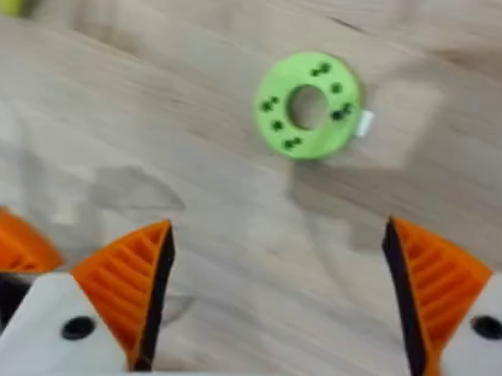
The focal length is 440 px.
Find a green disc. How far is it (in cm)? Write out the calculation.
Location: (316, 70)
Edges: (307, 52), (307, 158)
Span in the image = 158 - 52 = 106 px
True span ~ 8.6 cm
Depth = focal length * true span / span in the image = 440 * 8.6 / 106 = 35.7 cm
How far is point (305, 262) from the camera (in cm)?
42.0
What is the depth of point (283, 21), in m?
0.375
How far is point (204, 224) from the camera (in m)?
0.438
